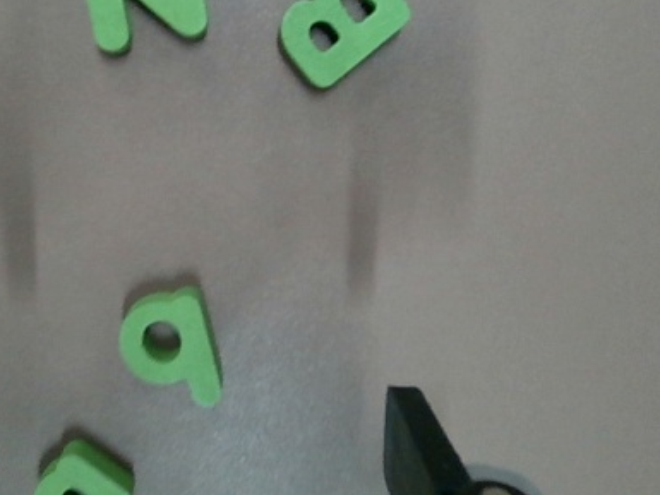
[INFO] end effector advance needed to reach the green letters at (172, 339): 24 mm
